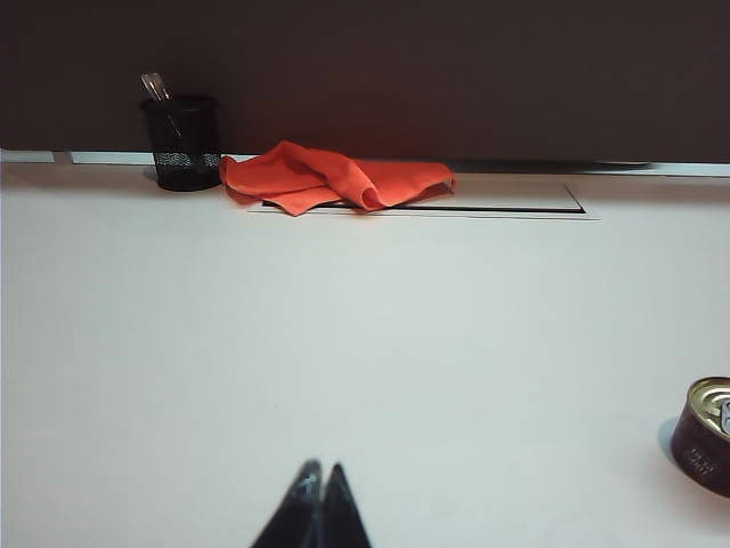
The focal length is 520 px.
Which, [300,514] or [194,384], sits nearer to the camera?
[300,514]

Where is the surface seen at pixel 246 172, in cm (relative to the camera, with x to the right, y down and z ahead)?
(-16.7, -13.4, 67.8)

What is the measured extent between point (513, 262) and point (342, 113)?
327 millimetres

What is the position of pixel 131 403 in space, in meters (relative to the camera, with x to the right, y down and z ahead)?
(-0.155, 0.081, 0.331)

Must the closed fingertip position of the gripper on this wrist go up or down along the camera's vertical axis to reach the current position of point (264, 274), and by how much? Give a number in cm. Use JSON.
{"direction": "up", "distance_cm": 3.9}

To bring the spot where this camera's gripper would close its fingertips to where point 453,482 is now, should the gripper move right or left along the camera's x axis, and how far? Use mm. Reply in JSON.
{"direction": "right", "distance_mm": 51}

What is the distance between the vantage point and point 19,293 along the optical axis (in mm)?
447

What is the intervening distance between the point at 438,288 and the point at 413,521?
0.23 m

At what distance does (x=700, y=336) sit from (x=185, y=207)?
1.764 ft

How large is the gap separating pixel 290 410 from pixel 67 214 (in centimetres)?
43.3

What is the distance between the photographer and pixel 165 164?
0.66 meters

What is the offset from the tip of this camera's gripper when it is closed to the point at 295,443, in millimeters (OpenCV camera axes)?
(-37, 60, 207)

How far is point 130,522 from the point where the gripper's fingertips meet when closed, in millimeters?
215

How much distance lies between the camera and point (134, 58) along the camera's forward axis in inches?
26.30

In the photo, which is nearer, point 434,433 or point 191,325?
point 434,433

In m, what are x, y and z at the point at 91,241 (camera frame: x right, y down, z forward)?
(-0.291, -0.035, 0.536)

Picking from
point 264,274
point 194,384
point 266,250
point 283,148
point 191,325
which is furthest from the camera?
point 283,148

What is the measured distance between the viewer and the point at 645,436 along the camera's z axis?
30.6 centimetres

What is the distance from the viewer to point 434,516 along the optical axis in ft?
0.85

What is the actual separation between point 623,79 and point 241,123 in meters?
0.49

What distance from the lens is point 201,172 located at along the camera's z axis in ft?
2.20

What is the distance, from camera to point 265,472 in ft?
0.93

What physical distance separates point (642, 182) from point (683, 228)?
0.15 m

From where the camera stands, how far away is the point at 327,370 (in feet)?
1.17

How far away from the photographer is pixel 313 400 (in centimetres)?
33.3

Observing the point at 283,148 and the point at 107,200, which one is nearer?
the point at 107,200

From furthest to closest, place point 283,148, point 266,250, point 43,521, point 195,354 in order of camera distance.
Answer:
point 283,148, point 266,250, point 195,354, point 43,521
